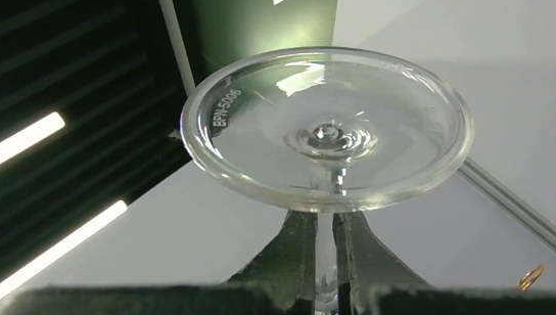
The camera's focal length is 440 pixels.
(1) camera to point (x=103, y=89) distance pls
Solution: The depth at point (x=103, y=89) is 7.9 feet.
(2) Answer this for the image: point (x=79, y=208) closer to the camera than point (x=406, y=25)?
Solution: No
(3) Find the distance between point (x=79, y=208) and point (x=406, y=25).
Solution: Point (x=79, y=208) and point (x=406, y=25) sit about 8.1 feet from each other.
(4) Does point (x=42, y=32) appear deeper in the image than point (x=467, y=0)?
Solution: Yes
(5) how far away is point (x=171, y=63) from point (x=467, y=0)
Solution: As the crow flies, point (x=467, y=0) to point (x=171, y=63) is 6.4 feet.
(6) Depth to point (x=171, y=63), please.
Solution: Relative to the camera, point (x=171, y=63) sits at a depth of 8.0 feet.
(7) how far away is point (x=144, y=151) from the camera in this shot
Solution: Measured from the camera, point (x=144, y=151) is 9.4 feet away.
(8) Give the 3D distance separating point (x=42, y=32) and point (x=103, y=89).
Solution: Between point (x=42, y=32) and point (x=103, y=89), the distance is 1.3 feet.
